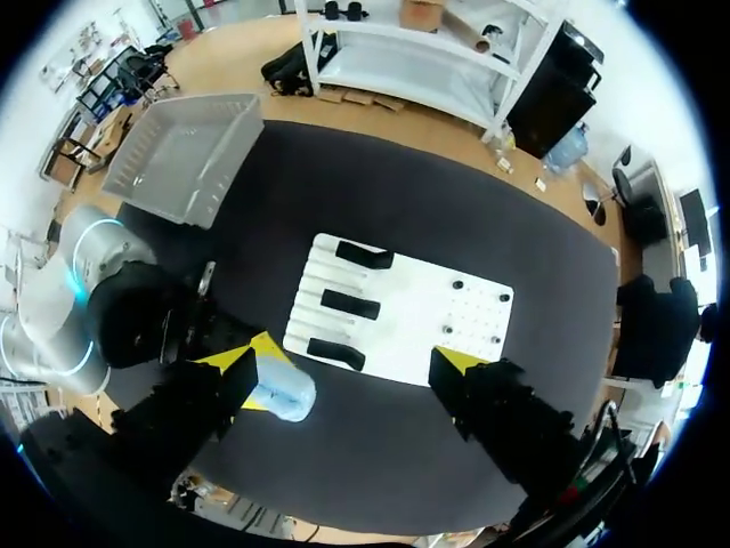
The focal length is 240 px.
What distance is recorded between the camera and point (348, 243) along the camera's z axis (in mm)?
291

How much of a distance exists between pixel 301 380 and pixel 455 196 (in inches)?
12.77

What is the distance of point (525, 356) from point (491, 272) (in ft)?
0.49

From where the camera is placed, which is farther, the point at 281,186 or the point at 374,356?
the point at 281,186

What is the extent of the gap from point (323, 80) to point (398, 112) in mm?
518

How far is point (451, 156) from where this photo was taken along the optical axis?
3.840 ft

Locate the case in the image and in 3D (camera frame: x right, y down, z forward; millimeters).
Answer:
(285, 391), at (-39, 75, 128)

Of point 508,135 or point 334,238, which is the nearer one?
point 334,238

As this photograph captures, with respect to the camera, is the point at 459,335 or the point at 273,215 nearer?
the point at 459,335

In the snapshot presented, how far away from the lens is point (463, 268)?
310mm

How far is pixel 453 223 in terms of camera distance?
1.060ft

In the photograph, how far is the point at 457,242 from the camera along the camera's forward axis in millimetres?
317

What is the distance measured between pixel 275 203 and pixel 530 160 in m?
1.68

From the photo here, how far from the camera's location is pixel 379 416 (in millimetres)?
276

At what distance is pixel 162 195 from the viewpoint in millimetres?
352

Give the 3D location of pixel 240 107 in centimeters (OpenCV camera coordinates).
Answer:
(-19.5, -27.9, 32.4)

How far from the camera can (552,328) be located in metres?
0.29

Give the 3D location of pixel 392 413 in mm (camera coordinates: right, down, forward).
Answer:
(56, 197, 276)

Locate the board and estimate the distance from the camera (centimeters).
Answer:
[422, 314], 29.6 centimeters
